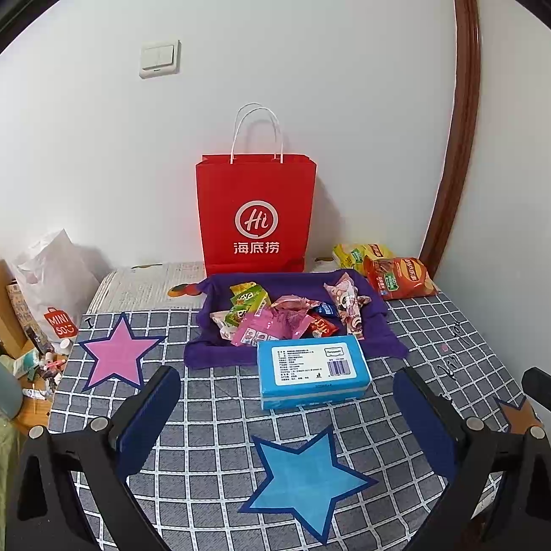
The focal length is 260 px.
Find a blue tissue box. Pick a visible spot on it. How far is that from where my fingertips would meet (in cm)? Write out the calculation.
Where the fingertips would meet: at (286, 361), depth ≈ 13.1 cm
Blue tissue box: at (304, 371), depth ≈ 34.3 cm
Ahead = object depth − fingertip depth = 34.3 − 13.1 = 21.2 cm
Right of the fingertips ≈ 2.4 cm
Down from the fingertips ≈ 7.1 cm
Total distance = √(ahead² + right² + down²) = √(21.2² + 2.4² + 7.1²) = 22.5 cm
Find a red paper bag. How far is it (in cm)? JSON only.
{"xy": [254, 201], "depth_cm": 47.0}
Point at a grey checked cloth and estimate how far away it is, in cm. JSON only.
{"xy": [202, 469], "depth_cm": 26.3}
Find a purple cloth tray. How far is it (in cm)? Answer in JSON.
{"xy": [207, 351], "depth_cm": 38.5}
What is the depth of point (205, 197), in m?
0.447
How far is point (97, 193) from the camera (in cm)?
46.8
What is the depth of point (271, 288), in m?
0.560
